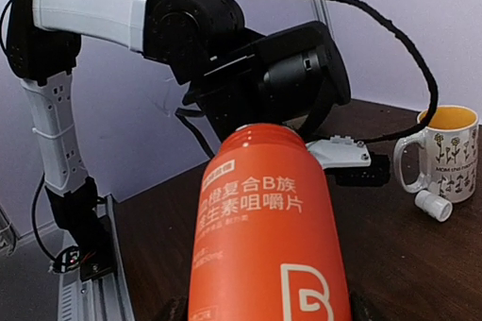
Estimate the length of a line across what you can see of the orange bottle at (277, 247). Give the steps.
Real size ≈ 4.6 cm
Edges: (194, 247), (339, 247)
Size in pixels = 339 - 194 = 145 px
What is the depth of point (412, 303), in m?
0.283
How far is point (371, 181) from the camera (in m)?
0.290
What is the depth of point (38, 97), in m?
0.355
